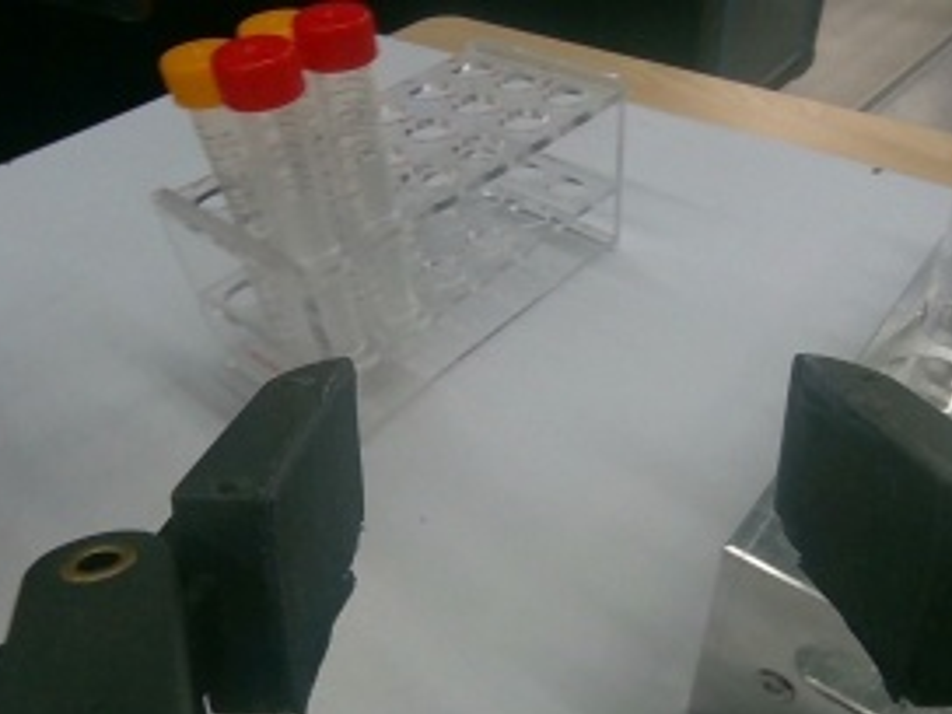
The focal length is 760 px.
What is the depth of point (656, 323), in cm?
29.7
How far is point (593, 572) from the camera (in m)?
0.222
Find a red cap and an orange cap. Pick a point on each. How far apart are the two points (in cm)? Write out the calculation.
Red cap: at (257, 68), depth: about 17.6 cm
Orange cap: at (187, 64), depth: about 19.4 cm
Difference across the image: about 2.6 cm
Depth difference = 19.4 - 17.6 = 1.8 cm
Straight-line distance = sqrt(difference across the image^2 + depth difference^2) = sqrt(2.6^2 + 1.8^2) = 3.2 cm
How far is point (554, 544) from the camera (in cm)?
23.0
